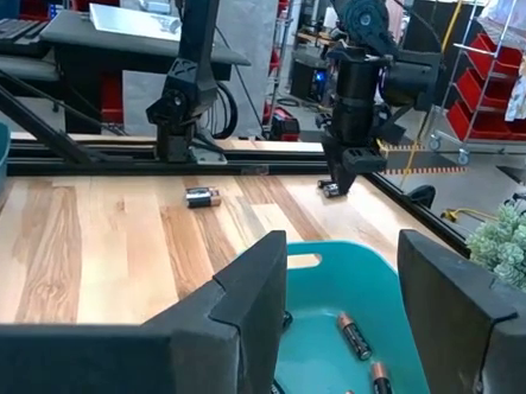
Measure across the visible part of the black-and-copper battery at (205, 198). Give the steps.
True size ≈ 4.9 cm
Edges: (185, 198), (220, 198)
Apparent size = 220 − 185 = 35 px
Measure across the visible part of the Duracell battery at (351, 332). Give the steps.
True size ≈ 5.1 cm
Edges: (339, 313), (368, 359)
Apparent size = √((368 − 339)² + (359 − 313)²) = 54 px
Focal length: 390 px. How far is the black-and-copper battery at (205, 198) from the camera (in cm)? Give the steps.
Distance = focal length × true size / apparent size = 390 × 4.9 / 35 = 54.6 cm
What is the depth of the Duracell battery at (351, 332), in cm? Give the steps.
Distance = focal length × true size / apparent size = 390 × 5.1 / 54 = 36.8 cm
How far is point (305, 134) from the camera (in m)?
3.60
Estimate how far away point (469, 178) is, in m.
3.48
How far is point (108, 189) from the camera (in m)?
0.55
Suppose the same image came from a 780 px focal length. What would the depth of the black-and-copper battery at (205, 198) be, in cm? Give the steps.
Distance = focal length × true size / apparent size = 780 × 4.9 / 35 = 109.2 cm
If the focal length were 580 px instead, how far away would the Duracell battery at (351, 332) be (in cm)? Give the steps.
Distance = focal length × true size / apparent size = 580 × 5.1 / 54 = 54.8 cm
